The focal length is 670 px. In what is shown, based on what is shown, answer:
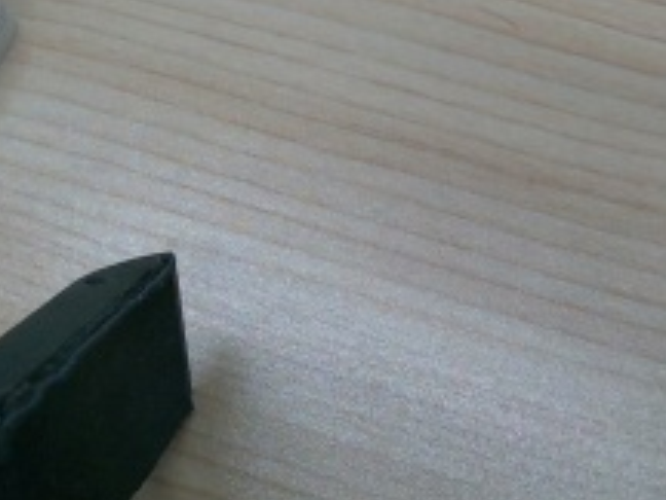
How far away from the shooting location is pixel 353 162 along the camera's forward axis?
0.384 feet

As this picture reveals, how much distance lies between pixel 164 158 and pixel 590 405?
82mm

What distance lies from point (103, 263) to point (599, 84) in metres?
0.091

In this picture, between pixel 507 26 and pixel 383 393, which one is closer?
pixel 383 393

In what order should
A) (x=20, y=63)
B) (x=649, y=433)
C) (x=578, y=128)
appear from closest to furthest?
(x=649, y=433)
(x=578, y=128)
(x=20, y=63)

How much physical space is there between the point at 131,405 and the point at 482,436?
4.7cm

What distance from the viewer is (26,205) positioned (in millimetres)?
122

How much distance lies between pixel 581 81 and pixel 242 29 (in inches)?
2.60

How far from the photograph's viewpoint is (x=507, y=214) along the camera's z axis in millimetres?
108

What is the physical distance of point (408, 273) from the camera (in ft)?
0.350

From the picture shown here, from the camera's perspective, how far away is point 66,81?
13.4cm

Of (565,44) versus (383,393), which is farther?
(565,44)

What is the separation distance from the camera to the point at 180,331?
8.6 cm

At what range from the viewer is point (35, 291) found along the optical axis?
11.5 cm

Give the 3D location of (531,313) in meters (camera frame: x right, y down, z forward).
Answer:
(0.031, 0.010, 0.101)

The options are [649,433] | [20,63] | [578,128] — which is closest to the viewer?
[649,433]

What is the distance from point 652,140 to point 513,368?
0.160 feet

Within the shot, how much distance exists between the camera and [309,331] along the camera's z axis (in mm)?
105

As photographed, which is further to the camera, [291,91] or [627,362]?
[291,91]

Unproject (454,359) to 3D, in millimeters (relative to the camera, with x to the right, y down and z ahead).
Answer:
(19, 16, 100)

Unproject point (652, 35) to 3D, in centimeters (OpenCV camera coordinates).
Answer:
(6.1, -4.1, 12.0)

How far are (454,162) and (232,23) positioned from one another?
5.4cm

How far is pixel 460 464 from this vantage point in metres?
0.093
